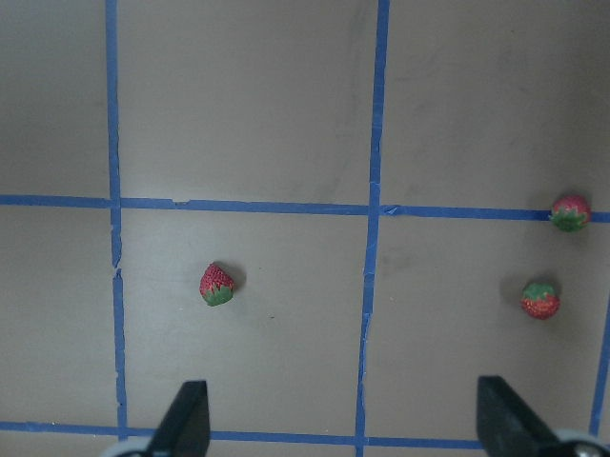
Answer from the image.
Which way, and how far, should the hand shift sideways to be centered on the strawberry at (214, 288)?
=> left by 97 mm
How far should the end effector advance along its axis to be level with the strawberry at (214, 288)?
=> 236 mm
